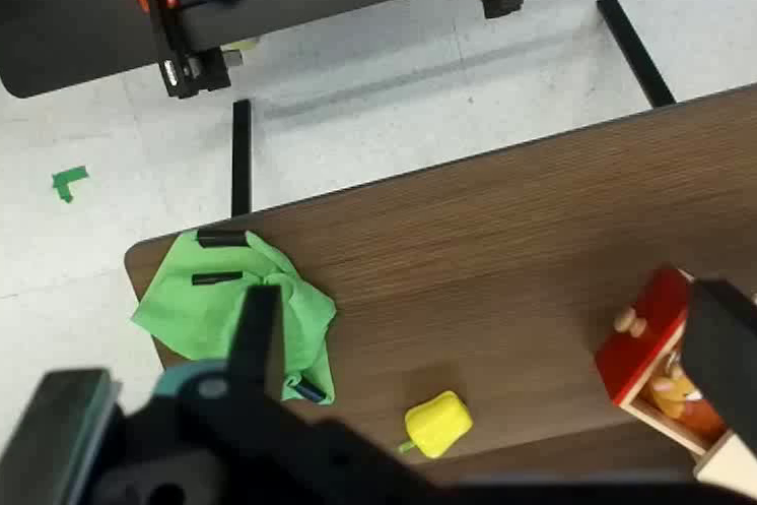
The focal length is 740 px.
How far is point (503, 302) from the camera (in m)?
0.68
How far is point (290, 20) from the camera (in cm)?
61.9
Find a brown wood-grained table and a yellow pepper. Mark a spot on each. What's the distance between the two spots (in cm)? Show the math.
Brown wood-grained table: at (513, 209), depth ≈ 65.1 cm
Yellow pepper: at (437, 423), depth ≈ 69.6 cm
Difference across the image ≈ 20.8 cm
Depth difference = 69.6 - 65.1 = 4.5 cm
Distance = √(difference across the image² + depth difference²) = √(20.8² + 4.5²) = 21.3 cm
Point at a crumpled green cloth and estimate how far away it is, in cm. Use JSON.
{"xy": [196, 304], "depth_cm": 70.1}
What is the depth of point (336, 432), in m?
0.10
